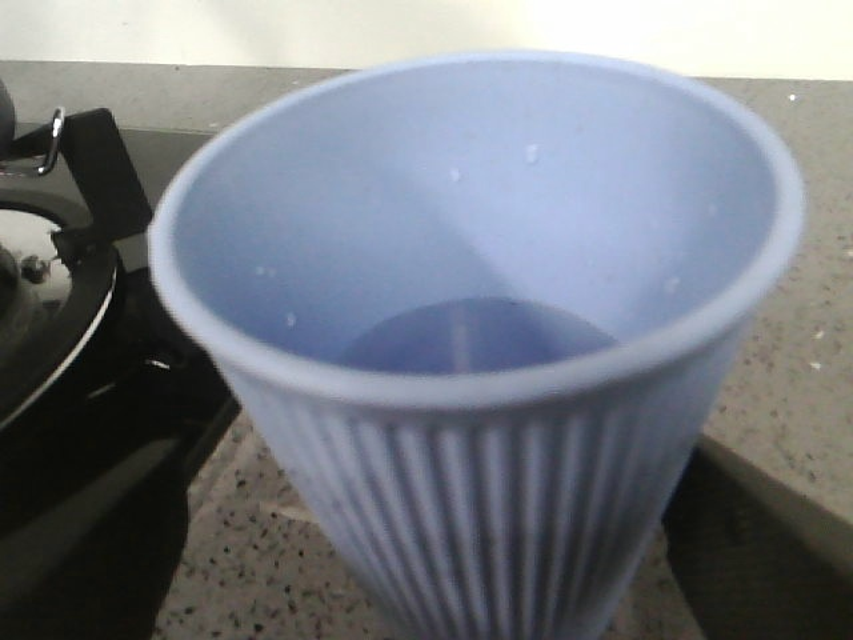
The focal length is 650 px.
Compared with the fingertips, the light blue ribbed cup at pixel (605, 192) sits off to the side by 3cm right.
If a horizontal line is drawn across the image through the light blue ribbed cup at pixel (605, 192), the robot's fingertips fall below it.
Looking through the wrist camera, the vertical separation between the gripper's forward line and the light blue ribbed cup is 5cm up.
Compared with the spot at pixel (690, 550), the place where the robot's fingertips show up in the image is higher.
